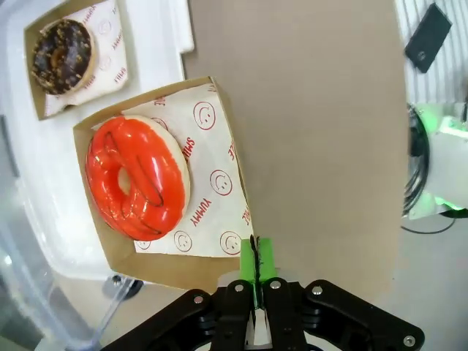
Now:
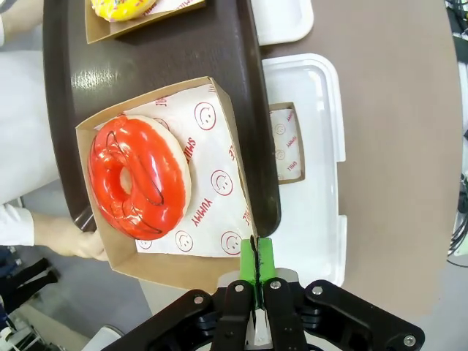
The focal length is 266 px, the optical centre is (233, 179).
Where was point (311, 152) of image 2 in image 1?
[146, 51]
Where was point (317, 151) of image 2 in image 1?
[155, 49]
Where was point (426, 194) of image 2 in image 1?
[351, 108]
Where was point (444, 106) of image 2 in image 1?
out of view
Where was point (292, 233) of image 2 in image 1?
hidden
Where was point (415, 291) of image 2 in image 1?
[358, 271]
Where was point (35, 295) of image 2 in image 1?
out of view
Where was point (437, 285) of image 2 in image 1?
[392, 259]
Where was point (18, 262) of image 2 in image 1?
out of view
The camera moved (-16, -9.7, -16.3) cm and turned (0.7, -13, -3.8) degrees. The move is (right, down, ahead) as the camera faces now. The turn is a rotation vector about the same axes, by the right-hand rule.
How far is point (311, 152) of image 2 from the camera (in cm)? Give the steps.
Match in image 1: (146, 51)
Lens distortion: too large to triangulate
Depth ≈ 44.1 cm
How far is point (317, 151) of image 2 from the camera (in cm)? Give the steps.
Match in image 1: (155, 49)
Lens distortion: too large to triangulate
Depth ≈ 43.8 cm
